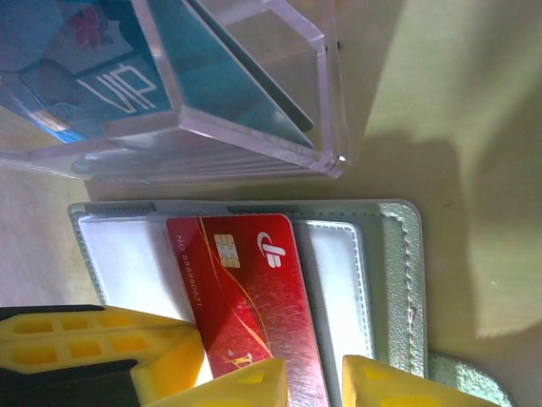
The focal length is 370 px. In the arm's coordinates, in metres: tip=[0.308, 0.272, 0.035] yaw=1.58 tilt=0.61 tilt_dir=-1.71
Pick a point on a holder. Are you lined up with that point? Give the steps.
Holder: at (391, 287)
Going straight down, the gripper lands at: (344, 343)
Error right in the image ≈ 0.012 m
Error up in the image ≈ 0.021 m
Image right, in the arm's axes = (cos(yaw), sin(yaw)) = (cos(1.58), sin(1.58)) = (-0.009, 1.000)
Image up, in the arm's axes = (-sin(yaw), cos(yaw)) = (-1.000, -0.009)
Move = error right · image right + error up · image up = 0.012 · (-0.009, 1.000) + 0.021 · (-1.000, -0.009) = (-0.021, 0.012) m
Goal = tip + move = (0.308, 0.272) + (-0.021, 0.012) = (0.287, 0.284) m
Length of the move = √((-0.021)² + 0.012²) = 0.024 m
Lined up (within 0.02 m)? 0.024 ≥ 0.02, so no
